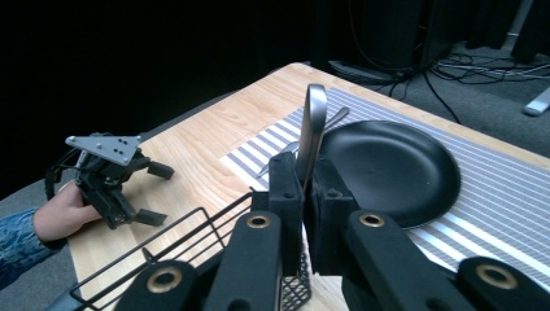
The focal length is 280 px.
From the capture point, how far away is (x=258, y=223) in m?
0.070

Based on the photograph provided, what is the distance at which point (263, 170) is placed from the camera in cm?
46.6

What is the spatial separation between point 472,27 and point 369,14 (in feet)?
2.611

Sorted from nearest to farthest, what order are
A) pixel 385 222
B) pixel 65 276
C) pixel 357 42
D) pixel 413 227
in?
pixel 385 222
pixel 413 227
pixel 65 276
pixel 357 42

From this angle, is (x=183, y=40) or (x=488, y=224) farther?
(x=183, y=40)

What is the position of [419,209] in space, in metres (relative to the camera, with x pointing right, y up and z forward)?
(0.185, -0.069, 0.358)

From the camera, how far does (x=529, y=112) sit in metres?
1.324

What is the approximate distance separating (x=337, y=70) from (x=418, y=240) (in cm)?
159.4

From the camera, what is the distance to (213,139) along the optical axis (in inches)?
21.58

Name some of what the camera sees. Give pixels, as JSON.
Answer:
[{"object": "metal handle", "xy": [313, 136]}]

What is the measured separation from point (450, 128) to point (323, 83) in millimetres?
273

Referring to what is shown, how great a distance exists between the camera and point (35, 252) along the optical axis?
394 mm

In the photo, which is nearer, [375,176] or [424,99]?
[375,176]

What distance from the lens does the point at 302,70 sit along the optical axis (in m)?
0.690

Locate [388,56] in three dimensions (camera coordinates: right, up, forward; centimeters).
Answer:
(65.2, 56.6, 160.6)

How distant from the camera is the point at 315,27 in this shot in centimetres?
153.2

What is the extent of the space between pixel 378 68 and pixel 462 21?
58.5cm

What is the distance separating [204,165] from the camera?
49.8 cm
